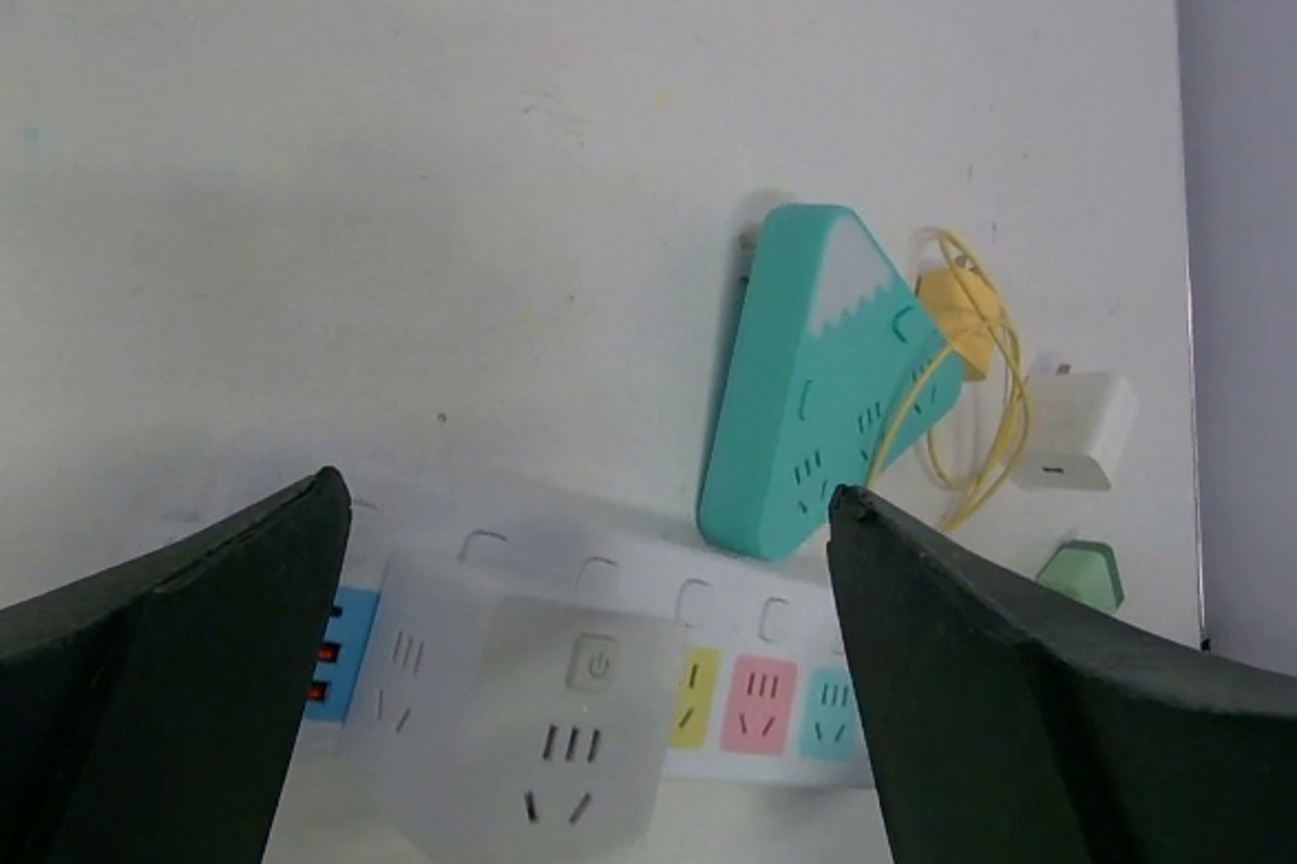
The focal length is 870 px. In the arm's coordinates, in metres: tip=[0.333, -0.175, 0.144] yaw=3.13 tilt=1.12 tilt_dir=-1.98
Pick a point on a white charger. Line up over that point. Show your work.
White charger: pixel (1077, 429)
Spot straight below the gripper: (361, 490)
Offset right in the picture ≈ 0.366 m
Offset up in the picture ≈ 0.032 m
Picture right, in the arm's axes = (cos(yaw), sin(yaw)) = (cos(3.13), sin(3.13)) = (-1.000, 0.012)
Picture up, in the arm's axes = (-sin(yaw), cos(yaw)) = (-0.012, -1.000)
Move = offset right × picture right + offset up × picture up = 0.366 × (-1.000, 0.012) + 0.032 × (-0.012, -1.000) = (-0.366, -0.028) m
Goal = tip + move = (0.333, -0.175) + (-0.366, -0.028) = (-0.033, -0.203) m
Distance to move = √((-0.366)² + (-0.028)²) = 0.367 m
Lined up to begin with (within 0.02 m)? 0.367 ≥ 0.02, so no
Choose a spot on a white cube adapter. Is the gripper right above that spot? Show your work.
White cube adapter: pixel (513, 712)
Spot straight below the gripper: (361, 490)
Offset right in the picture ≈ 0.013 m
Offset up in the picture ≈ -0.047 m
Picture right, in the arm's axes = (cos(yaw), sin(yaw)) = (cos(3.13), sin(3.13)) = (-1.000, 0.012)
Picture up, in the arm's axes = (-sin(yaw), cos(yaw)) = (-0.012, -1.000)
Move = offset right × picture right + offset up × picture up = 0.013 × (-1.000, 0.012) + (-0.047) × (-0.012, -1.000) = (-0.012, 0.047) m
Goal = tip + move = (0.333, -0.175) + (-0.012, 0.047) = (0.321, -0.128) m
Distance to move = √((-0.012)² + 0.047²) = 0.049 m
Lined up (within 0.02 m)? 0.049 ≥ 0.02, so no
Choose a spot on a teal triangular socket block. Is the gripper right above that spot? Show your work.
Teal triangular socket block: pixel (812, 381)
Spot straight below the gripper: (361, 490)
Offset right in the picture ≈ 0.162 m
Offset up in the picture ≈ 0.041 m
Picture right, in the arm's axes = (cos(yaw), sin(yaw)) = (cos(3.13), sin(3.13)) = (-1.000, 0.012)
Picture up, in the arm's axes = (-sin(yaw), cos(yaw)) = (-0.012, -1.000)
Move = offset right × picture right + offset up × picture up = 0.162 × (-1.000, 0.012) + 0.041 × (-0.012, -1.000) = (-0.162, -0.039) m
Goal = tip + move = (0.333, -0.175) + (-0.162, -0.039) = (0.171, -0.214) m
Distance to move = √((-0.162)² + (-0.039)²) = 0.167 m
Lined up (within 0.02 m)? 0.167 ≥ 0.02, so no
